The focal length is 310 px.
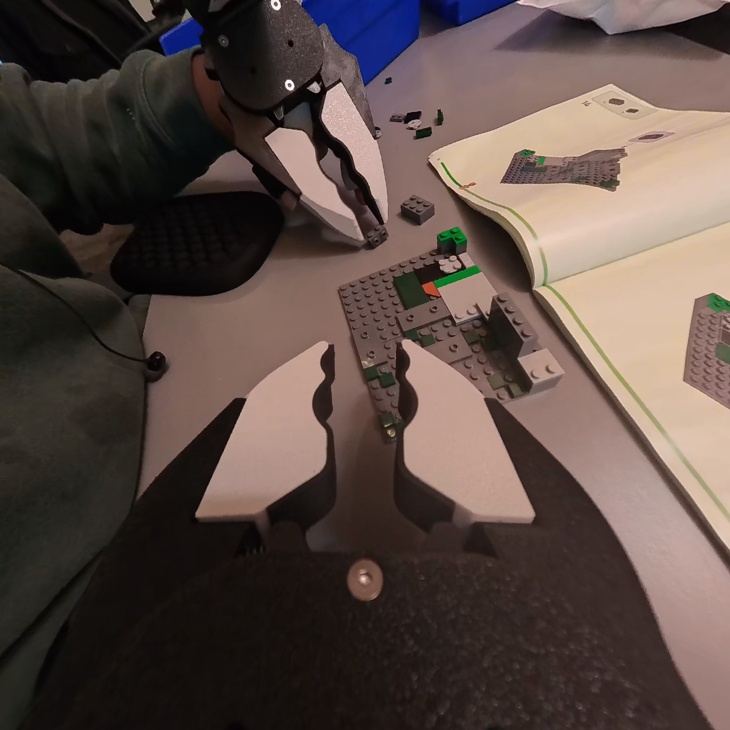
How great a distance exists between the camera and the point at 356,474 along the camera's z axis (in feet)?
0.552

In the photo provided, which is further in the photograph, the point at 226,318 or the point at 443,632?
the point at 226,318

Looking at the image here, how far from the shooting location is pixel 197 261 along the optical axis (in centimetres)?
27.1

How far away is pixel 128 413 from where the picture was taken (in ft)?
0.700

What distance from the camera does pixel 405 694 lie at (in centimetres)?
3.9

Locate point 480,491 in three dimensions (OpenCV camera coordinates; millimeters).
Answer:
(25, 28, 67)

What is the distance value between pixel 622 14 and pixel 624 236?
0.309m

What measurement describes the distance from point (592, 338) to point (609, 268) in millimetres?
55

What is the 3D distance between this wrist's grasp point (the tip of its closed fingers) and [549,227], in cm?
14.2

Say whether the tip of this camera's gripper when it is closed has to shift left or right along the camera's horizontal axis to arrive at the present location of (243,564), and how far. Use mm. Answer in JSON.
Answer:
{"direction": "left", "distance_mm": 21}

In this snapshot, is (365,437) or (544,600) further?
(365,437)

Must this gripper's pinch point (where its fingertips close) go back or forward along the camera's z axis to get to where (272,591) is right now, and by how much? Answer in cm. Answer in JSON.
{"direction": "back", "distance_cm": 9.6}

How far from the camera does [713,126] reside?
7.95 inches

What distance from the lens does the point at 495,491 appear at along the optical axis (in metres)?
0.068

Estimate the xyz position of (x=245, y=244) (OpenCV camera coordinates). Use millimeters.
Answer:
(-106, -106, 270)

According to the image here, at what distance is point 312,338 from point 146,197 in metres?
0.265

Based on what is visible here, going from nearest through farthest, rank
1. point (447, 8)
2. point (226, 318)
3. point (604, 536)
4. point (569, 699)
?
point (569, 699) < point (604, 536) < point (226, 318) < point (447, 8)

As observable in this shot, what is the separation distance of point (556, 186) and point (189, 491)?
0.874 ft

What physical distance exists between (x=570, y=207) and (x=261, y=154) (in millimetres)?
205

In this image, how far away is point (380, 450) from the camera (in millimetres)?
172

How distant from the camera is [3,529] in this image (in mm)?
142

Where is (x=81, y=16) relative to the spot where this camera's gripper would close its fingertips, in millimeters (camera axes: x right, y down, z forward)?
(-826, -1008, 748)

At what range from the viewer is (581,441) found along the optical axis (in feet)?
0.493

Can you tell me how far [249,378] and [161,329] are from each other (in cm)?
11.6

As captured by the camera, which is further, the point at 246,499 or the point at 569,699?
the point at 246,499

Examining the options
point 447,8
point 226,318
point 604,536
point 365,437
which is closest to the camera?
point 604,536

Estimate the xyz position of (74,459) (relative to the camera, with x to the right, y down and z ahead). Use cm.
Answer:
(-16.6, 5.4, 17.5)
